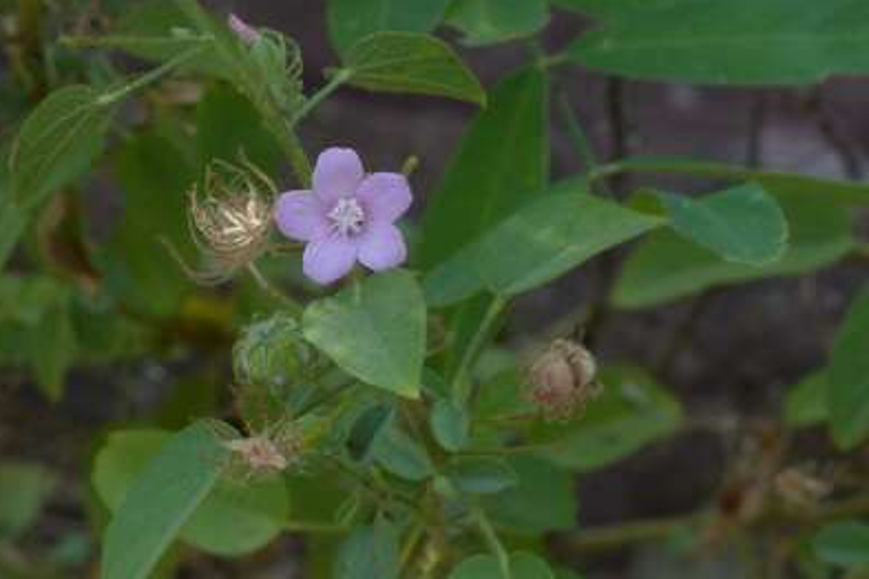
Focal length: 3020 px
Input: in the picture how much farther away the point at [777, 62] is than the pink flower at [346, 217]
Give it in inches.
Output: The depth gap between the pink flower at [346, 217] and the farther point at [777, 62] is 2.2 inches.
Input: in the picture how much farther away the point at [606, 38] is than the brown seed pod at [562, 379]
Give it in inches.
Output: The depth gap between the brown seed pod at [562, 379] and the farther point at [606, 38] is 2.7 inches.
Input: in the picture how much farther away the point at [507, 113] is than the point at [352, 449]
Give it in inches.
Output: The depth gap between the point at [352, 449] and the farther point at [507, 113] is 2.8 inches.
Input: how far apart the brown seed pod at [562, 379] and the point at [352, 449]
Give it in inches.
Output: Taking depth into account, the brown seed pod at [562, 379] and the point at [352, 449] are 1.1 inches apart.
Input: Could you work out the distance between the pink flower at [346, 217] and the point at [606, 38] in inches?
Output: The 3D distance between the pink flower at [346, 217] and the point at [606, 38] comes to 3.4 inches.
